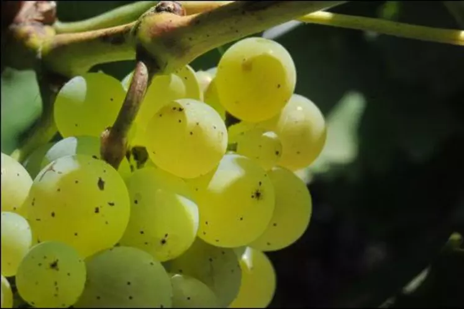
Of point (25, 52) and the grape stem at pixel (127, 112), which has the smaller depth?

the grape stem at pixel (127, 112)

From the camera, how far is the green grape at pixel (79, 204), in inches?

roughly 7.4 in

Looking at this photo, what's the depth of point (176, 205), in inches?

roughly 7.8 in

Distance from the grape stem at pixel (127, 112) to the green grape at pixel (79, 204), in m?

roughly 0.015 m

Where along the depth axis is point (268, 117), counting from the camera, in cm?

roughly 22.9 cm

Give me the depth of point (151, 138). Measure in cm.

roughly 20.5 cm

